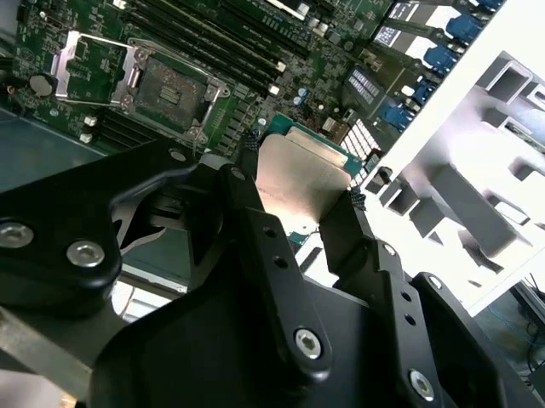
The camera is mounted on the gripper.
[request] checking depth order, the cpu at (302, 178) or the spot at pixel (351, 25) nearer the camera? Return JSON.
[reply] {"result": "cpu at (302, 178)"}
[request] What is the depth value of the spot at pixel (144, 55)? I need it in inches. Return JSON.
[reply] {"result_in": 12}
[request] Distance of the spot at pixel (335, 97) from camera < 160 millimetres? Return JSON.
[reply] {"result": false}
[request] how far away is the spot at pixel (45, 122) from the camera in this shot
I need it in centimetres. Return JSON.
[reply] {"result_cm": 35}
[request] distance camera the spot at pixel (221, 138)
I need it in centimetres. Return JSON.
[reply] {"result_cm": 35}
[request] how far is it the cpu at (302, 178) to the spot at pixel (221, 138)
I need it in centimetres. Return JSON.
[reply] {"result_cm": 23}
